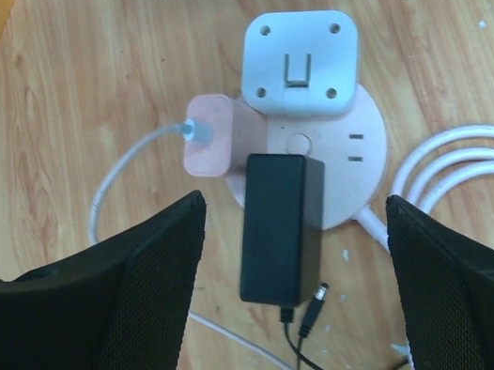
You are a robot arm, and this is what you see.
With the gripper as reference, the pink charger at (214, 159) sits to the left.
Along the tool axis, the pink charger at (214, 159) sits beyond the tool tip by 44 millimetres.
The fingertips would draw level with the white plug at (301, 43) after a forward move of 108 millimetres.
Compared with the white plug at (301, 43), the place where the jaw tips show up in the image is lower.
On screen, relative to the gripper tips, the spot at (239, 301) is lower.
